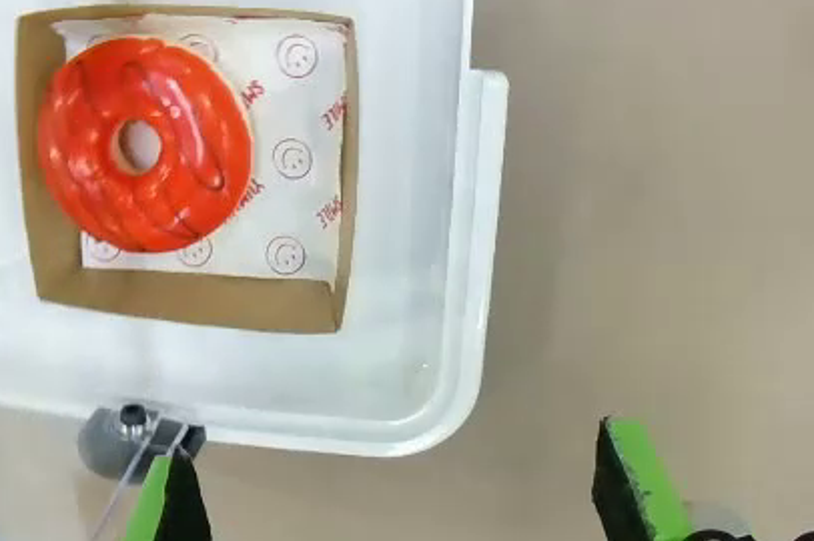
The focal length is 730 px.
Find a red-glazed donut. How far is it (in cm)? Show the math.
Location: (127, 81)
Edges: (145, 39), (145, 251)
Span in pixels = 251 - 39 = 212 px
Real span: about 8.6 cm
Depth = focal length * real span / span in pixels = 730 * 8.6 / 212 = 29.6 cm
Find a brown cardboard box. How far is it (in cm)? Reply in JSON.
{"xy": [181, 297], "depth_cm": 31.8}
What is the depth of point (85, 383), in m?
0.35
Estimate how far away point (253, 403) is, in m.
0.34
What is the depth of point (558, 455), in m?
0.36
